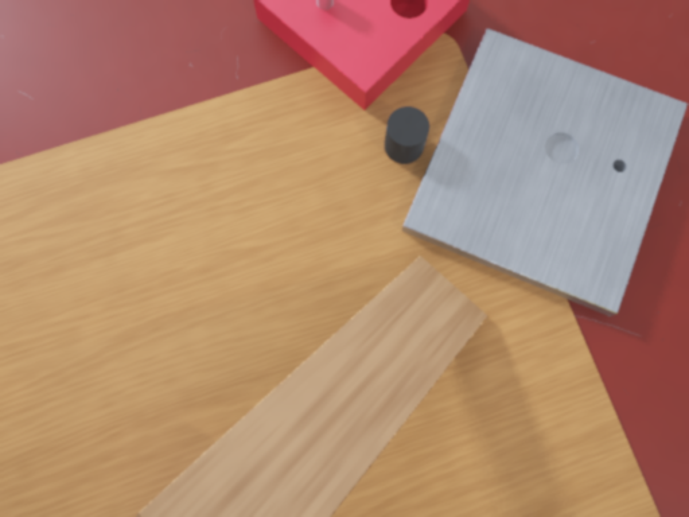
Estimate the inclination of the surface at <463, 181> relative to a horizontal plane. 0°
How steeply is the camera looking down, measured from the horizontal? 77°
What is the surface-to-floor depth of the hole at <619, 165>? 0.8 cm
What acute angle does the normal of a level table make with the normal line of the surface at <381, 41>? 0°
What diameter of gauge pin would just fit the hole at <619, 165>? 0.8 cm
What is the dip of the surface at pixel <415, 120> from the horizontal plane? 0°
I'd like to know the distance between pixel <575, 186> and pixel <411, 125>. 10.1 cm
